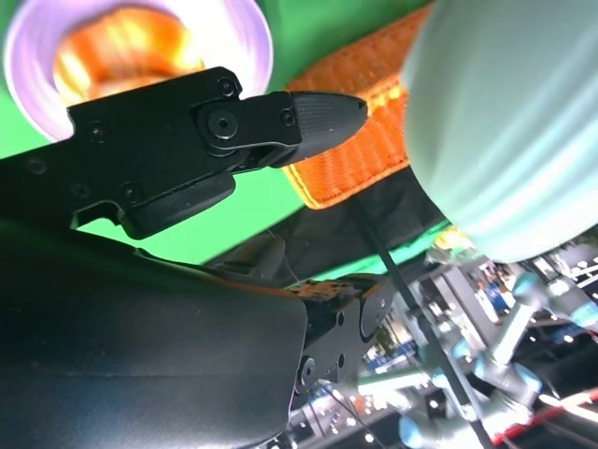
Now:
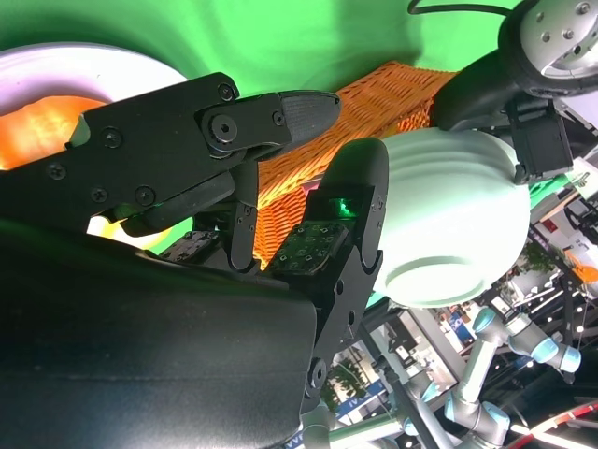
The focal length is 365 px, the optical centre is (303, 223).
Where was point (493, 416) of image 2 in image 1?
[524, 378]
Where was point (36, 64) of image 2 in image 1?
out of view
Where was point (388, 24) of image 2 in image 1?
out of view
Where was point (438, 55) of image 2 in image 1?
out of view
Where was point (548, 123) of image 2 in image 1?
out of view
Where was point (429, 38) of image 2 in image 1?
out of view
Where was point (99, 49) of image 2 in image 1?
out of view
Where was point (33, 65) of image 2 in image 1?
out of view
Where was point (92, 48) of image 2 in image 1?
out of view
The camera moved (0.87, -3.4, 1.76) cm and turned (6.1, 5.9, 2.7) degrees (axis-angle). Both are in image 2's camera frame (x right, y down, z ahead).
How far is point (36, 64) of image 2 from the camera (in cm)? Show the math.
Same point in image 1: out of view, so can't triangulate
Estimated depth ~ 21.6 cm
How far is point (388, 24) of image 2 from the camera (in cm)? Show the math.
Same point in image 1: out of view, so can't triangulate
Estimated depth ~ 36.4 cm
